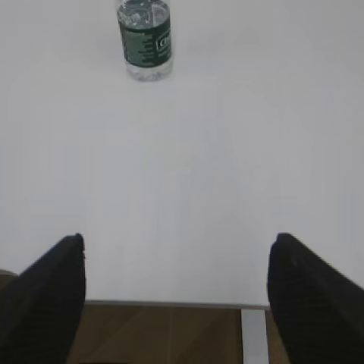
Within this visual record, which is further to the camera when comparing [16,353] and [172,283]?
[172,283]

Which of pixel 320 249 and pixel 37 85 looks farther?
pixel 37 85

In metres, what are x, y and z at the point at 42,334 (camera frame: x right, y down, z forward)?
(-0.031, 0.034, 0.084)

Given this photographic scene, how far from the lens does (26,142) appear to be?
42.7 centimetres

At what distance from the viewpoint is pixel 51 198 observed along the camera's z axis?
387 mm

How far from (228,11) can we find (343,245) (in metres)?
0.38

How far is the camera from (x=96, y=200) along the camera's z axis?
38.7 cm

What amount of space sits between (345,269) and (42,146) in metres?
0.34

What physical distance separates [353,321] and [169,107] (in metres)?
0.40

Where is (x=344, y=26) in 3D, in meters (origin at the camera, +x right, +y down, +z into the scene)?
(0.231, -0.222, 0.528)

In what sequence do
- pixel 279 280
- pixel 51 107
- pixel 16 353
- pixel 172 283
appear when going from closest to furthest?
pixel 16 353
pixel 279 280
pixel 172 283
pixel 51 107

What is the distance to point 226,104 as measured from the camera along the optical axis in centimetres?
45.7

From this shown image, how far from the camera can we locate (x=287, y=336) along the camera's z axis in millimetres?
102

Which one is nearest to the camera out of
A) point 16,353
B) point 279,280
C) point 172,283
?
point 16,353

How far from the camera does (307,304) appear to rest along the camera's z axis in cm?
9.2

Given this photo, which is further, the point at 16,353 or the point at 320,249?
the point at 320,249

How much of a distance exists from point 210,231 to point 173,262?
48 mm

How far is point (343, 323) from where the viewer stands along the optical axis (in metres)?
0.08

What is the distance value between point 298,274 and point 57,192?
13.19 inches

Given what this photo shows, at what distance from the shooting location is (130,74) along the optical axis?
47.2 centimetres

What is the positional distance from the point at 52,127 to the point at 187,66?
19.1 centimetres

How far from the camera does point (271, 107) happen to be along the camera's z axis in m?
0.45

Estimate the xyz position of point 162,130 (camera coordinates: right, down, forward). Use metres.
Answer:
(-0.024, -0.062, 0.437)
